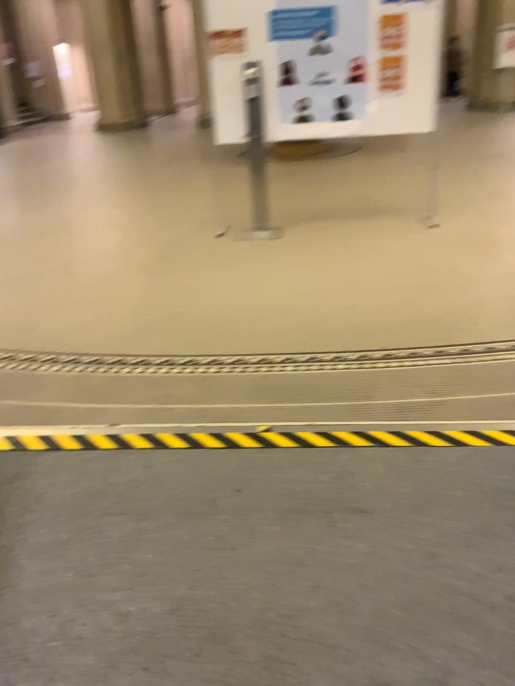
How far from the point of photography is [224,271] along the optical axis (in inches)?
173

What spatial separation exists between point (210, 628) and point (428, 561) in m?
0.64

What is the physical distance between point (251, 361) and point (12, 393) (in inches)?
44.4

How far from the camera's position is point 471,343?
9.99 ft

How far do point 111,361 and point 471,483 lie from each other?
1.85 m

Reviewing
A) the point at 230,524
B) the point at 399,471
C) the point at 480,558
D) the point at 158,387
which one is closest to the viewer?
the point at 480,558

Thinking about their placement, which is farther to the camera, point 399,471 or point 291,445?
point 291,445

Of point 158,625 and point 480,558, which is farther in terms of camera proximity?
point 480,558

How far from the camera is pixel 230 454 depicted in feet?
7.64

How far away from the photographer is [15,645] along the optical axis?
160 centimetres

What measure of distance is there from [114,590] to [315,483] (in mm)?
749

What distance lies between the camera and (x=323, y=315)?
3.52 meters

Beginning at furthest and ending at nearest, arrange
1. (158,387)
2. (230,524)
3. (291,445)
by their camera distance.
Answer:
(158,387), (291,445), (230,524)

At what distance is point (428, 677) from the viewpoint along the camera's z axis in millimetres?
1431

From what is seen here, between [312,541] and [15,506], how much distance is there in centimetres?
102

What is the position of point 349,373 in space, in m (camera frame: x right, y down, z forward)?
(0.43, 0.14, 2.87)

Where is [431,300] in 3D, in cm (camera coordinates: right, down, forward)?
(103, -25, 363)

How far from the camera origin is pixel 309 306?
12.0 feet

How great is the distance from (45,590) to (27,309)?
8.16 feet

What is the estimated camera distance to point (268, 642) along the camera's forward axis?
155cm

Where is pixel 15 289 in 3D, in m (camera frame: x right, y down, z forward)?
(-1.68, -0.37, 4.27)

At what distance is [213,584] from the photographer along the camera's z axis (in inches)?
68.5

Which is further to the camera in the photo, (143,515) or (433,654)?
(143,515)
